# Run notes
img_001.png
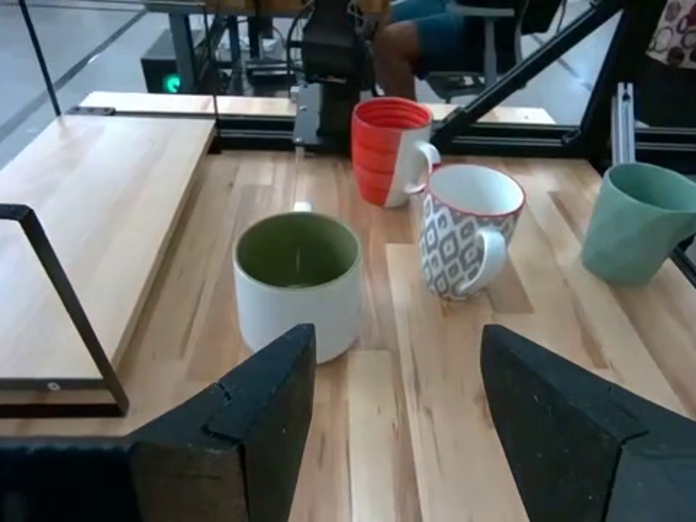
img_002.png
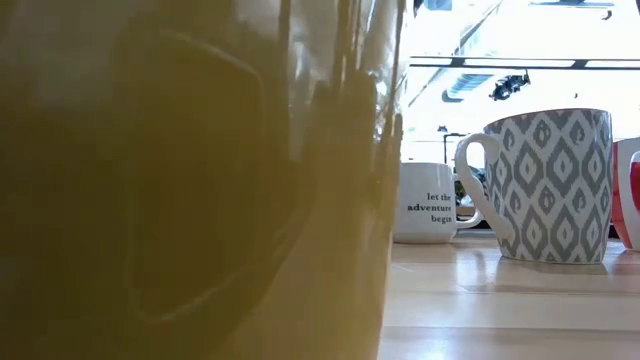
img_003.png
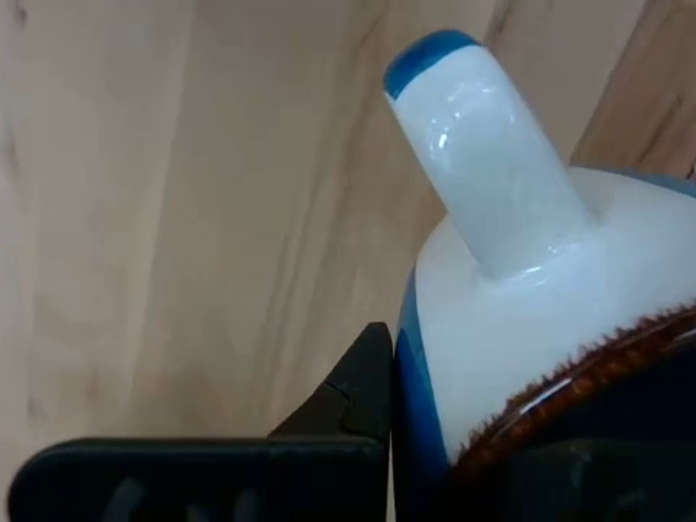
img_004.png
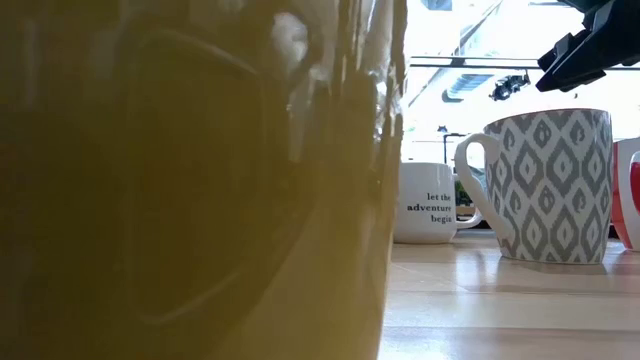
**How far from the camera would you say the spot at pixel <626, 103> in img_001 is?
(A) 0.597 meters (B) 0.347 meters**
A

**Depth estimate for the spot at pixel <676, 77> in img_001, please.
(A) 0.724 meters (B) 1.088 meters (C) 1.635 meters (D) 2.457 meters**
D

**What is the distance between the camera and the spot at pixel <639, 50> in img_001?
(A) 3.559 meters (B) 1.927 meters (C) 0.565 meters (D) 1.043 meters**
C

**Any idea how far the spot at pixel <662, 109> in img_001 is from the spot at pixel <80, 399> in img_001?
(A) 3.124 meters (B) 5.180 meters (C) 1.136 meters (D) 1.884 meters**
A

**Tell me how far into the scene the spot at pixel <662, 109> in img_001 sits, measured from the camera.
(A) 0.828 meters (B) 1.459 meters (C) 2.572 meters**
C

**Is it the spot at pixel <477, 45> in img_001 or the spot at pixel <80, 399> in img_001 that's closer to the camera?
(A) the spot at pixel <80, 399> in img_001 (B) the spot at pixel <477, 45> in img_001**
A

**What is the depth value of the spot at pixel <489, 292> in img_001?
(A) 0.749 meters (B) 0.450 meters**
B

